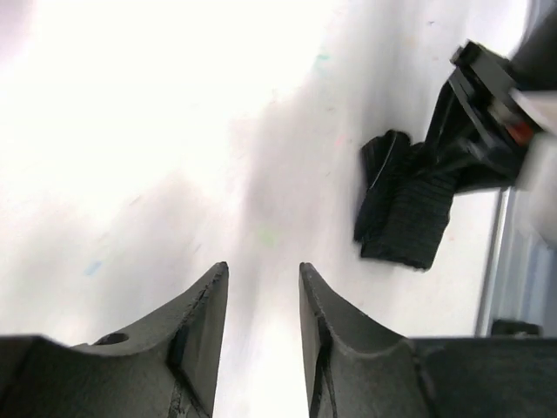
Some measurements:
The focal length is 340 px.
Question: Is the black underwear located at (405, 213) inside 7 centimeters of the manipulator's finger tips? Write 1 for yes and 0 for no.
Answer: 0

